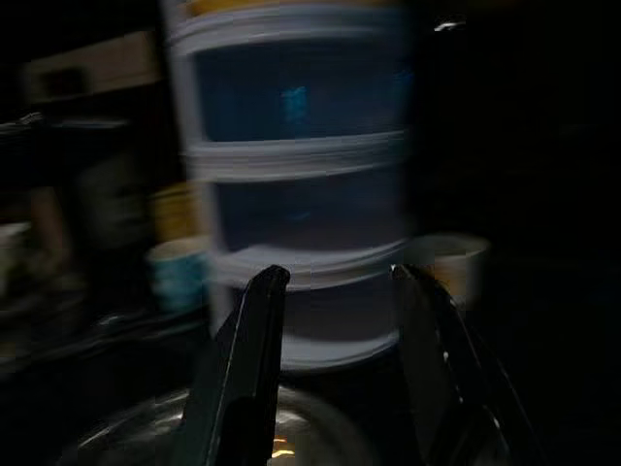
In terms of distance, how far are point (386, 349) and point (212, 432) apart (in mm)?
363

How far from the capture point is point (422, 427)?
0.241 ft

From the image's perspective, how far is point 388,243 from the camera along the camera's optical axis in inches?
15.54

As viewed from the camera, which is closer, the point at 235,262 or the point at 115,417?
the point at 115,417

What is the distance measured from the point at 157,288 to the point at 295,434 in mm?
350

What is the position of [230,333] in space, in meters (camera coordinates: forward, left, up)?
(0.076, 0.016, -0.020)

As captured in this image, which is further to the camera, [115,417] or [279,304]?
[115,417]

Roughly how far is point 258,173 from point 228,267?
0.101 meters

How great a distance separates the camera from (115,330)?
48.0 cm

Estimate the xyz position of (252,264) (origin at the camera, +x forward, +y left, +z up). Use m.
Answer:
(0.377, 0.057, -0.032)

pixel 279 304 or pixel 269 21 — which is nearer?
pixel 279 304

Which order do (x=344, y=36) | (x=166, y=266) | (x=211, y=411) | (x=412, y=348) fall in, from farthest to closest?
(x=166, y=266)
(x=344, y=36)
(x=412, y=348)
(x=211, y=411)

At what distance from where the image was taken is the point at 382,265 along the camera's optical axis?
38.2 cm

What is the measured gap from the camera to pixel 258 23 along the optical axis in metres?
0.316

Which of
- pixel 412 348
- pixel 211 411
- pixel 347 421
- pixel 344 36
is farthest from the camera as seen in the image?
pixel 344 36

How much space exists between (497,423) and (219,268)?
0.347 m

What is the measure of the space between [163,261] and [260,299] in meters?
0.469

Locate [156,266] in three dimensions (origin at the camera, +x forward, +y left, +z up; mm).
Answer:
(519, 206, -47)

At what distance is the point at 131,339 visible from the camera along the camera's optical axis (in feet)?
1.534

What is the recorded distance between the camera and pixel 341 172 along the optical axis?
35.5 centimetres

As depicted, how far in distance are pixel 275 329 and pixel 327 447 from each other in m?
0.192

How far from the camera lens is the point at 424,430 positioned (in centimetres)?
7.3

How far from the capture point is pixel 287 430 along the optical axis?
257mm
